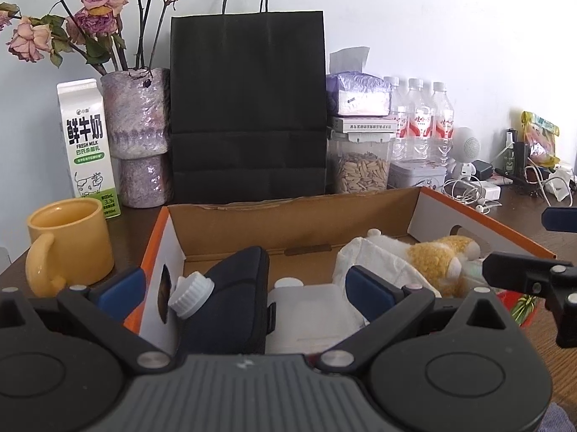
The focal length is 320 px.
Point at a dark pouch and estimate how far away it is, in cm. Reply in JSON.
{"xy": [235, 289], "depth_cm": 22.7}
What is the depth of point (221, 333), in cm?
18.9
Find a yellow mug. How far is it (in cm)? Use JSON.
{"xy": [69, 242], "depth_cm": 28.3}
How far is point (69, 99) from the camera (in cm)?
42.1
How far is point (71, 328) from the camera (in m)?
0.077
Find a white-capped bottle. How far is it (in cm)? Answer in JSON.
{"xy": [191, 295], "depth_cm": 22.9}
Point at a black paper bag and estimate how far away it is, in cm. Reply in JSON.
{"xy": [248, 104], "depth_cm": 49.5}
